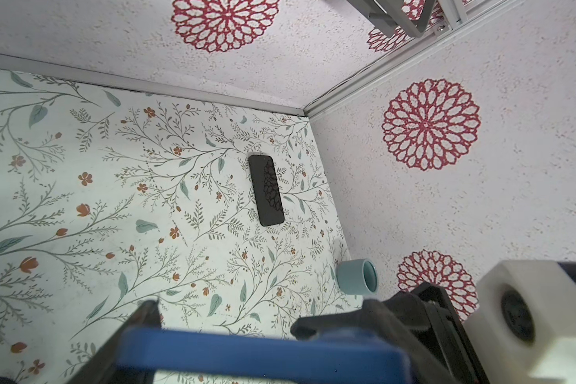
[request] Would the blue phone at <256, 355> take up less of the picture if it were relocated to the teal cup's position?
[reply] yes
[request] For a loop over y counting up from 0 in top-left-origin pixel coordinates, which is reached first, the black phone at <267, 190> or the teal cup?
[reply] the black phone
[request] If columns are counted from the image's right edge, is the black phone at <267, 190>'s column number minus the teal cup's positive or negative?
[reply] positive
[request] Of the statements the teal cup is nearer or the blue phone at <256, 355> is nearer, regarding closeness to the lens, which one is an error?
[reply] the teal cup is nearer
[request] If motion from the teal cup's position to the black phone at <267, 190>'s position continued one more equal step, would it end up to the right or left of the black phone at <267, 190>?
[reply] left
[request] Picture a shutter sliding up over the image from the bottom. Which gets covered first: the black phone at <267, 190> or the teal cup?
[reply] the teal cup
